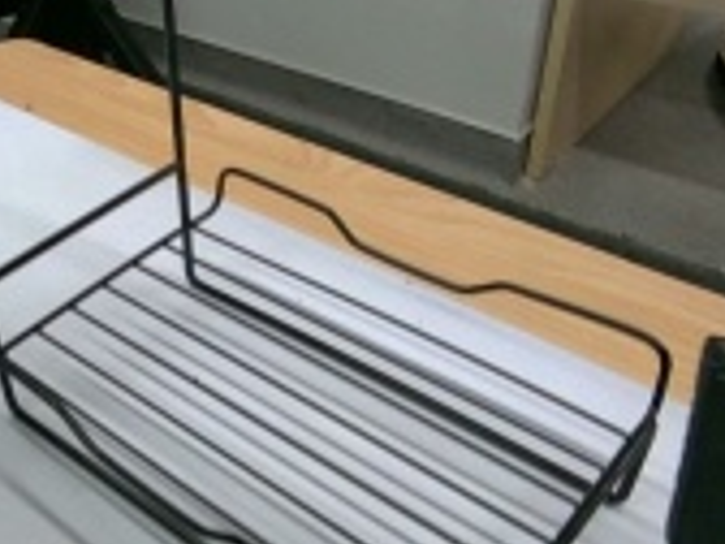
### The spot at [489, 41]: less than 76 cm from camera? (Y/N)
N

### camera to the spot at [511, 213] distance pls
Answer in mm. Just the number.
1558

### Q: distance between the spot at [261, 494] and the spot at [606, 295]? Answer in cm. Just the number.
20.0

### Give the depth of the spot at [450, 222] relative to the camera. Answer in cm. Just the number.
50.0

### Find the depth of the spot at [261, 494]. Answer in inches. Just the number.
13.0

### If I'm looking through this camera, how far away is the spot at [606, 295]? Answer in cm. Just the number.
45.5

